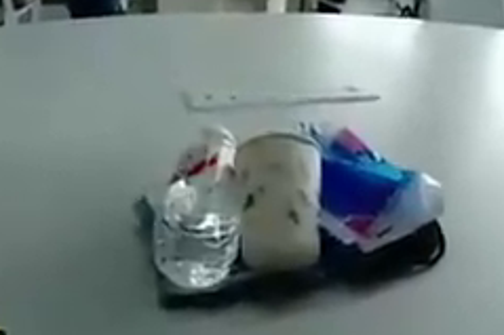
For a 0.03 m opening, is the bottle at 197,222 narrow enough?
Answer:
no
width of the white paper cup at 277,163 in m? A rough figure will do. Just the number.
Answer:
0.05
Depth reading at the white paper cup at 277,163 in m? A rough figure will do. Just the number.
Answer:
0.31
